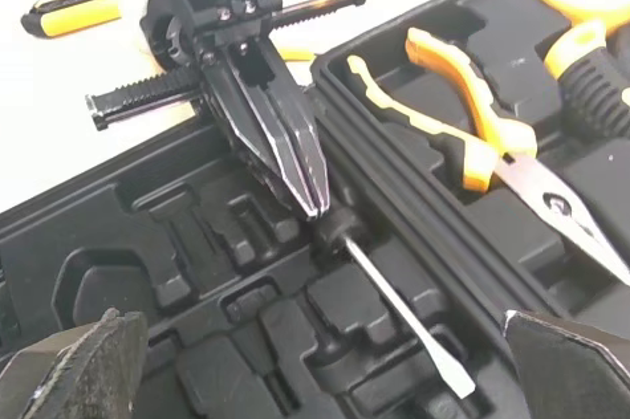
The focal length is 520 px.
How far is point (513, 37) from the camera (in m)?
0.24
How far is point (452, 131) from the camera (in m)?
0.22
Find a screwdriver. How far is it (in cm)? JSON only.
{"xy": [338, 228], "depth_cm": 21.0}
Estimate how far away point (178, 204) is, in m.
0.24
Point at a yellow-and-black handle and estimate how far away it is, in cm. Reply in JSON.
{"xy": [82, 9], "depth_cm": 34.1}
